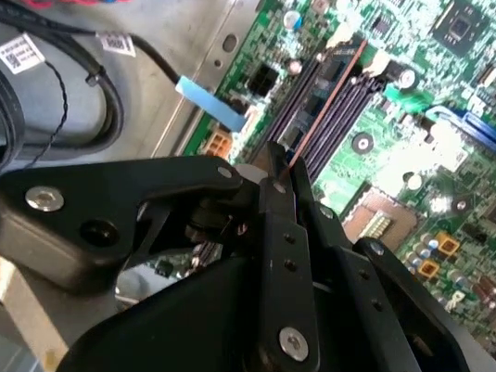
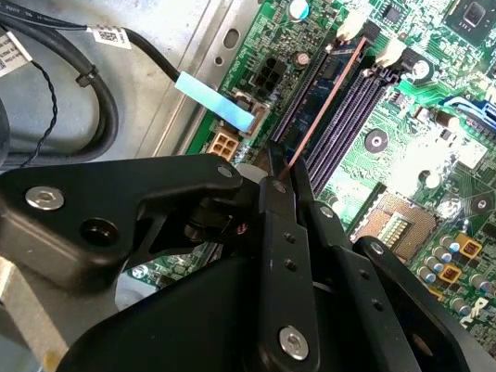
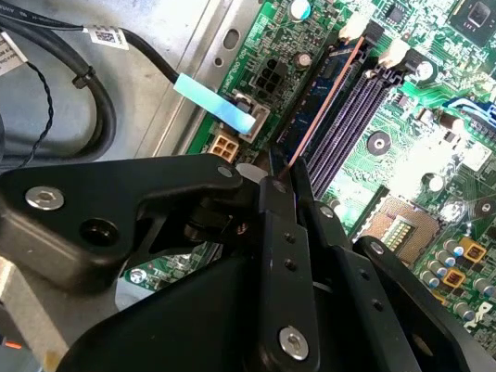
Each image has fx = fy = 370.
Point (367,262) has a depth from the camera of 9.7 cm.
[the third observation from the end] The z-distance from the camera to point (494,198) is 21.1 cm.
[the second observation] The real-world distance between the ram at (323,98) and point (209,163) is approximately 7.5 cm.
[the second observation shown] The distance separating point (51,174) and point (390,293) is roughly 8.9 cm.
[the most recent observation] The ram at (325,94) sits 14.0 cm from the camera.
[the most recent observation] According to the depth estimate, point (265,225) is 9.3 cm from the camera.
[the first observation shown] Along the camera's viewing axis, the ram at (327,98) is 17.7 cm out.
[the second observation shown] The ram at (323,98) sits 16.1 cm from the camera.
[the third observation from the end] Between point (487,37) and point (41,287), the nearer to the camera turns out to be point (41,287).
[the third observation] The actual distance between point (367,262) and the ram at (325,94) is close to 7.1 cm.
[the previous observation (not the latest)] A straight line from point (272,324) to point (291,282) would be 1.4 cm long.
